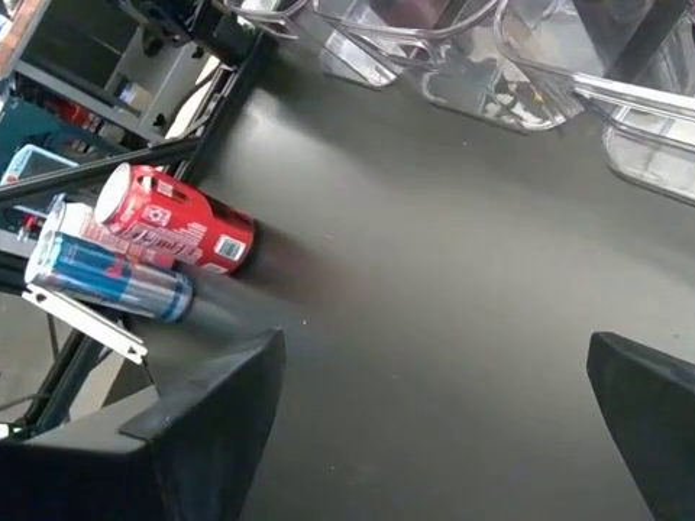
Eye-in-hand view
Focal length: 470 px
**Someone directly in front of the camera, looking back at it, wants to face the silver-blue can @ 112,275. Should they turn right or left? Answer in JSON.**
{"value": "right"}

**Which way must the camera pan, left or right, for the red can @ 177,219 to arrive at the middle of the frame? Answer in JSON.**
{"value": "left"}

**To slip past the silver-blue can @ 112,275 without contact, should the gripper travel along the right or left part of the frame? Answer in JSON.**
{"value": "right"}

